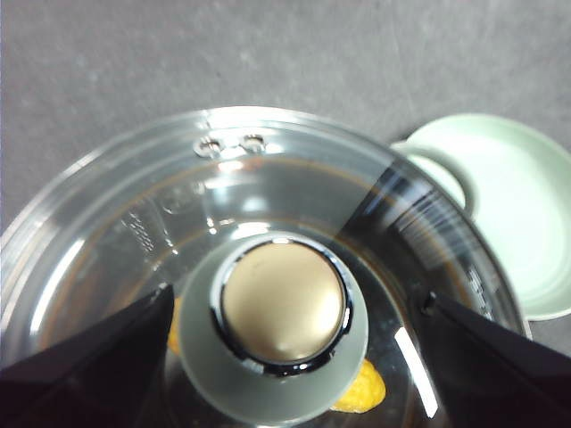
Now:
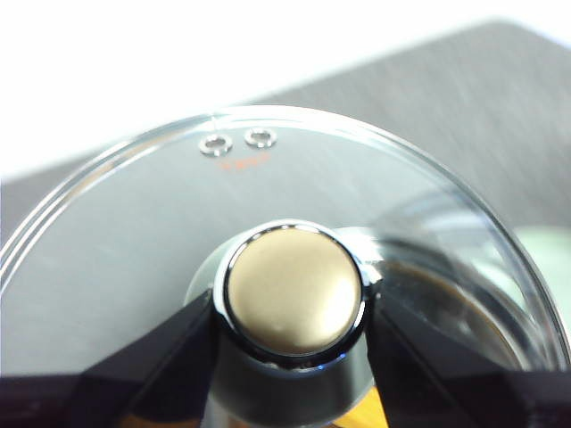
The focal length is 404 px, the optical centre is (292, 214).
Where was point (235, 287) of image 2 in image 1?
moved
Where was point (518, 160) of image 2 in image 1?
[440, 19]
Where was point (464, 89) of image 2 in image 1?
out of view
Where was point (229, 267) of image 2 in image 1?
moved
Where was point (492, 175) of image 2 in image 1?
[411, 38]
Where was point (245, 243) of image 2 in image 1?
moved
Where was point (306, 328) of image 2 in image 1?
moved
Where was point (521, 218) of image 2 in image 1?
[440, 92]
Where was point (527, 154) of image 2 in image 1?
[450, 13]
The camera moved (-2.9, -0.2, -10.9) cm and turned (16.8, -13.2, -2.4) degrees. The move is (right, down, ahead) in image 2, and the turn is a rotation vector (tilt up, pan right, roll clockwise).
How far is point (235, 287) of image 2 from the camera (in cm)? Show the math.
In image 1: it moved, so can't triangulate
Estimated depth ≈ 10.7 cm
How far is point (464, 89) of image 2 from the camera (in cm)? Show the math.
In image 1: out of view, so can't triangulate
Estimated depth ≈ 74.2 cm
